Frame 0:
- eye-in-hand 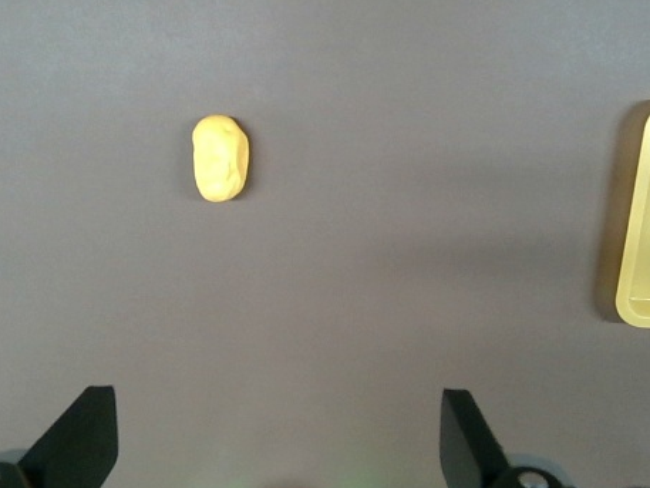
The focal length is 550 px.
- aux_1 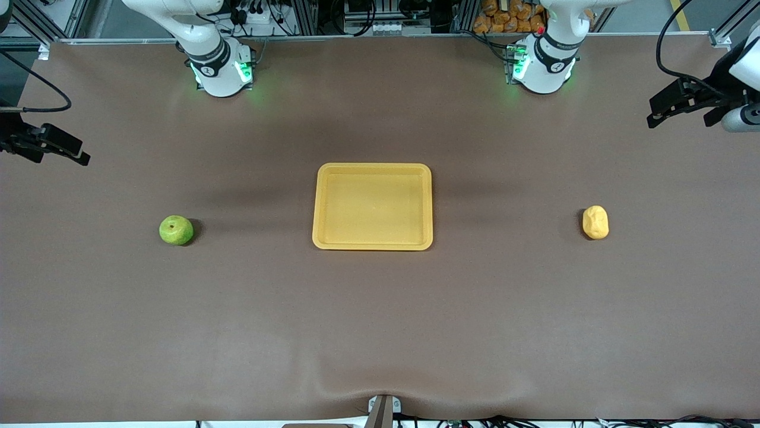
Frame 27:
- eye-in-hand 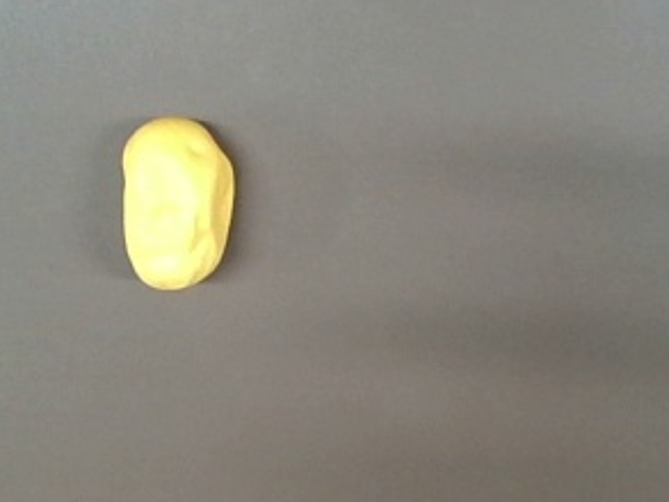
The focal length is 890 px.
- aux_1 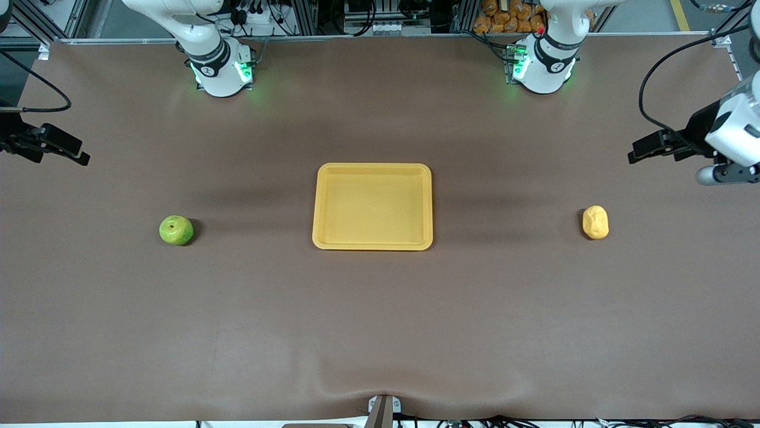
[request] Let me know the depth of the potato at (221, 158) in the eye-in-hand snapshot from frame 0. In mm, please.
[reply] 573mm
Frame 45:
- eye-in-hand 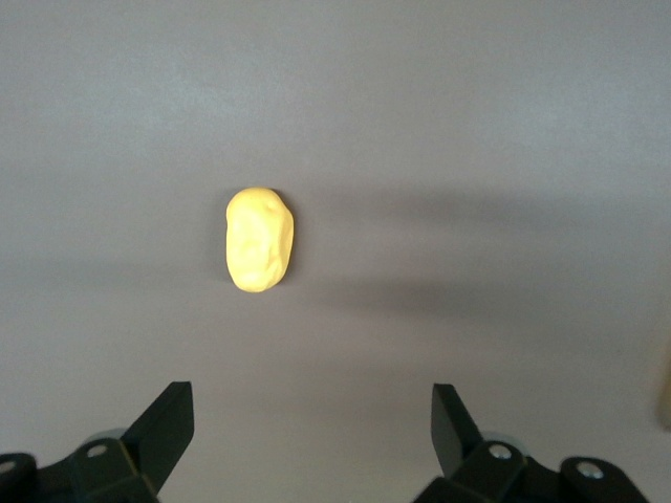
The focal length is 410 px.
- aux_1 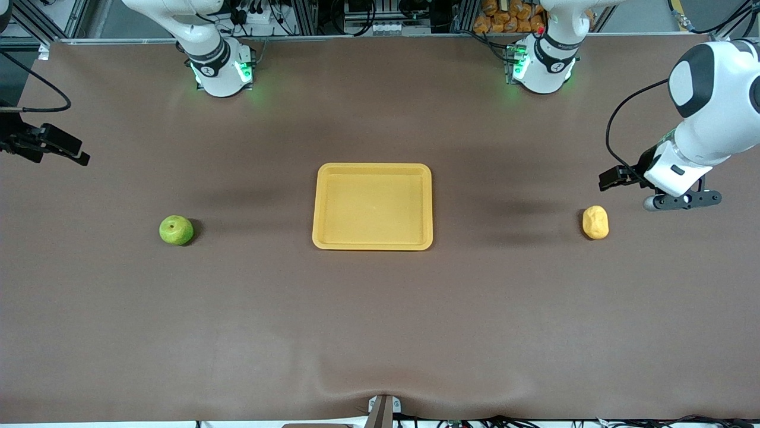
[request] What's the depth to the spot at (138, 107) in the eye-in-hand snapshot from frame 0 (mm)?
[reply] 613mm
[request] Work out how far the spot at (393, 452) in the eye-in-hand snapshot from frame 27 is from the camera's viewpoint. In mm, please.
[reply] 553mm
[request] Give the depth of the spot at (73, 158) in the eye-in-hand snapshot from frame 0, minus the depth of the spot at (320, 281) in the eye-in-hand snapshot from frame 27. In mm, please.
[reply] 97mm
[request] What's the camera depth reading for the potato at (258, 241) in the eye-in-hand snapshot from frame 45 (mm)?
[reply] 338mm
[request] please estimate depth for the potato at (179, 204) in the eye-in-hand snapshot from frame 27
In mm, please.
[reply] 473mm
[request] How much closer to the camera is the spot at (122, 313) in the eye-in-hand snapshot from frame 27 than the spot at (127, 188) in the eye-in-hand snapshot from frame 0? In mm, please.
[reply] 98mm
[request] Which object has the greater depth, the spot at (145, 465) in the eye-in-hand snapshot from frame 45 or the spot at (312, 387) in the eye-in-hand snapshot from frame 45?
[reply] the spot at (312, 387) in the eye-in-hand snapshot from frame 45
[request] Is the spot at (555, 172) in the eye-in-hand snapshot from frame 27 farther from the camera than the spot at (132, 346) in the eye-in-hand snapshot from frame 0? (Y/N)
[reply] N
